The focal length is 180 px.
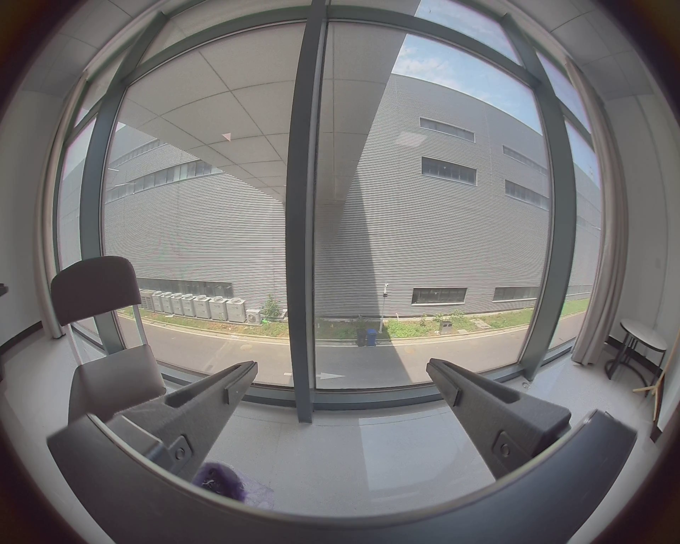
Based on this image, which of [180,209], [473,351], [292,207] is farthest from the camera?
[473,351]

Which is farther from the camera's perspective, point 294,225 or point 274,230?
point 274,230

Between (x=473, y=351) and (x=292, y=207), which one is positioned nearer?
(x=292, y=207)

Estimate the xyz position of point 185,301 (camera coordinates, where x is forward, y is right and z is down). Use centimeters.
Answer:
(74.1, -75.6, 14.9)

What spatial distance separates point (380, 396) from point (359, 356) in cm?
26.2

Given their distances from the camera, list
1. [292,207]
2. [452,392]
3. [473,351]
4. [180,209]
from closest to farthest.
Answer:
[452,392]
[292,207]
[180,209]
[473,351]

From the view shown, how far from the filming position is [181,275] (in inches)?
28.03

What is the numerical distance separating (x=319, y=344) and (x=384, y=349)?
0.992 ft

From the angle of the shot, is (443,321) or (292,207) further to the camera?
(443,321)

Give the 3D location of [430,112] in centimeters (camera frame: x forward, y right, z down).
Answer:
(56.7, 38.8, -67.1)

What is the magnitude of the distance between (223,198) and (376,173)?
62.2 cm

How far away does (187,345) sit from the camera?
0.791 meters

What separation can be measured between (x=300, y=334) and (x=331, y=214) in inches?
17.40

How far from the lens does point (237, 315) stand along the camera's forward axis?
0.758 meters

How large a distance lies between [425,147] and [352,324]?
31.15 inches

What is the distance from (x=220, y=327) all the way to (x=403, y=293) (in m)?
0.857

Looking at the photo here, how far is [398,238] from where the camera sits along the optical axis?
2.288ft

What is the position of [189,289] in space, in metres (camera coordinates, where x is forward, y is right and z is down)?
(0.729, -0.715, 0.087)

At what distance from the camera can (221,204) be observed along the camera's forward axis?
26.04 inches

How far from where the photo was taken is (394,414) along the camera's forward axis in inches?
29.42

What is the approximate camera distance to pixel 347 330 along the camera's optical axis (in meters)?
0.775

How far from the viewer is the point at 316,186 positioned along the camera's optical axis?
634 millimetres

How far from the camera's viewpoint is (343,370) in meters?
0.822
